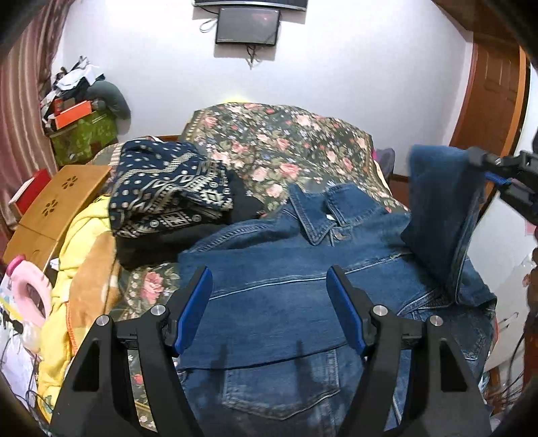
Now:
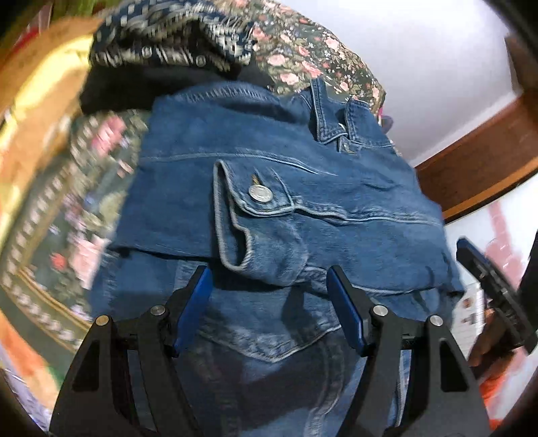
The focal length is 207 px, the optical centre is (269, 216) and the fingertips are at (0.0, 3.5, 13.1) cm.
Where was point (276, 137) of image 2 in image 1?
[274, 260]
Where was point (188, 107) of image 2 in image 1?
[202, 256]
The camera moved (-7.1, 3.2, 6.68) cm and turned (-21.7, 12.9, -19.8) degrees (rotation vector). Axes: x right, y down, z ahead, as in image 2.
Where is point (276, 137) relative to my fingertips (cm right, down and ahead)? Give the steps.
In image 1: (274, 260)
Lens distortion: small
With the camera's turn undone = (274, 260) rotated by (21.7, -12.9, 19.8) degrees = (225, 173)
Disparity in x = 225 - 276 = -51 px
Pixels from centre = 225 - 269 = -44 px
Depth = (focal length * move right - pixels from centre * move ahead) / disparity = (207 * (-7.1) - (-44) * 6.68) / (-51) = (-1469.7 - (-293.92)) / (-51) = -1175.78 / (-51) = 23.1 cm
Right of the camera: about 0.8 cm
Down from the camera: about -9.4 cm
Offset = (right, down, depth) - fingertips = (0.8, -9.4, 23.1) - (0.0, 3.5, 13.1) = (0.8, -12.9, 10.0) cm
Between the fingers? no
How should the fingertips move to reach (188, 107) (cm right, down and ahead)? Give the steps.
In image 1: (202, 256)
Lens distortion: too large to triangulate
Depth: about 20.9 cm
Right of the camera: about -9.7 cm
Down from the camera: about -13.1 cm
Offset = (right, down, depth) - fingertips = (-9.7, -13.1, 20.9) - (0.0, 3.5, 13.1) = (-9.7, -16.6, 7.8) cm
Between the fingers? no
